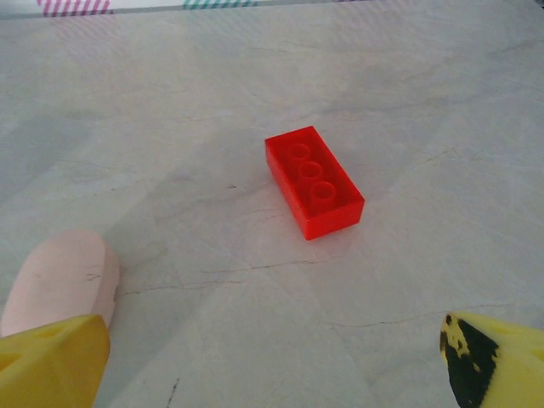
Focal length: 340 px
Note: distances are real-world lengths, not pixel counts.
| distance between the spot at 61,314 and the spot at 216,173 | 5 inches. |
| the spot at 506,277-the spot at 115,83 closer to camera | The spot at 506,277. |
| the spot at 121,163 to the spot at 115,83 dist | 4 inches. |
| camera depth of the spot at 359,115 | 10 inches. |
| sensor-to-spot at 62,111 distance | 11 inches. |
| farther from camera (the spot at 121,163 vs the spot at 61,314) | The spot at 121,163. |
| Euclidean distance the spot at 359,115 to the spot at 62,111 | 9 inches. |
| camera depth of the spot at 216,173 | 9 inches. |
